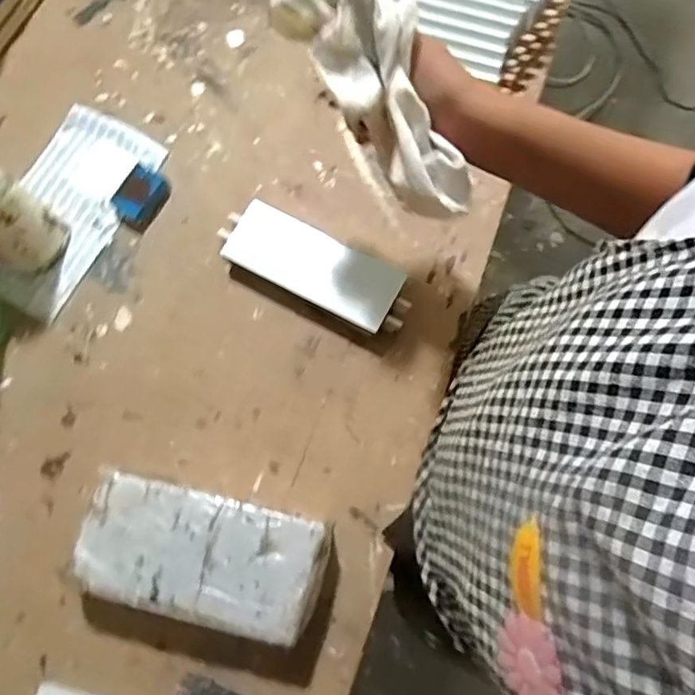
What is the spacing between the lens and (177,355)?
616 millimetres

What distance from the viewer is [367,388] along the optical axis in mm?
593

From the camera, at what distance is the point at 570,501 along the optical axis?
0.25 meters

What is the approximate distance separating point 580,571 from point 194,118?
619 millimetres

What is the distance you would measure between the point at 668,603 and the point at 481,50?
581 millimetres

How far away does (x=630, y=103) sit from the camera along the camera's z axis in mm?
1695

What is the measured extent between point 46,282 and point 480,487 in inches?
20.03

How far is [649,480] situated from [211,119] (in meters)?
0.61

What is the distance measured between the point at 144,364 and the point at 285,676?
1.046ft

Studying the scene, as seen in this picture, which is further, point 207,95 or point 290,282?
point 207,95

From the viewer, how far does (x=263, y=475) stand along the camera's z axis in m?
0.58

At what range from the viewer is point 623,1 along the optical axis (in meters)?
1.77

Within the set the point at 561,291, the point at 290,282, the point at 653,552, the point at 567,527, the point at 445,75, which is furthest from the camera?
the point at 290,282

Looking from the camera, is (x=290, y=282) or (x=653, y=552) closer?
(x=653, y=552)

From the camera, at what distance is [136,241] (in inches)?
25.45

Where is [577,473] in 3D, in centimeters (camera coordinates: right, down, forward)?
(9.4, 5.2, 24.9)

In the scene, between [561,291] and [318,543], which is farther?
[318,543]

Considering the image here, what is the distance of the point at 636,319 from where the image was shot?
0.855 ft

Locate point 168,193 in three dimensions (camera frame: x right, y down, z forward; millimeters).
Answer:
(-193, -167, 656)

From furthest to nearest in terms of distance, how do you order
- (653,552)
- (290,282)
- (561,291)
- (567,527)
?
(290,282) > (561,291) > (567,527) > (653,552)

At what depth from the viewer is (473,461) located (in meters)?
0.35

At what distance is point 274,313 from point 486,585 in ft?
1.22

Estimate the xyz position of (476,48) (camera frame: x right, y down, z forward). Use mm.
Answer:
(133, -310, 623)
